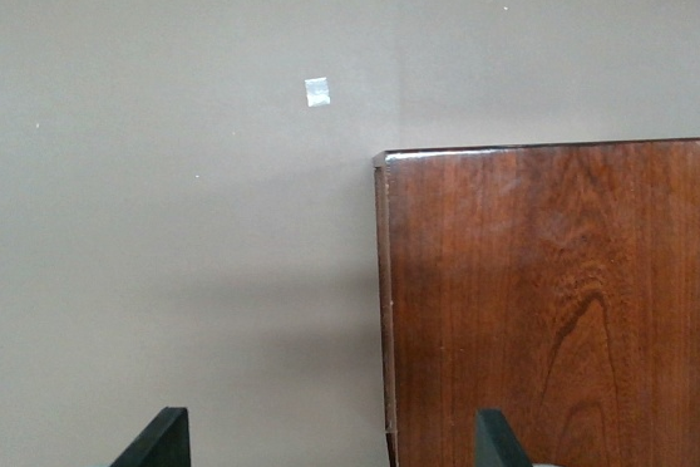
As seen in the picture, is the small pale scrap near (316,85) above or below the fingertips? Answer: above
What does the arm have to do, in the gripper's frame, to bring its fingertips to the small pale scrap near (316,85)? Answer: left: 43 millimeters, up: 202 millimeters and forward: 396 millimeters
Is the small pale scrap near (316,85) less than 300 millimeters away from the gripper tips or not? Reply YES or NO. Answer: NO
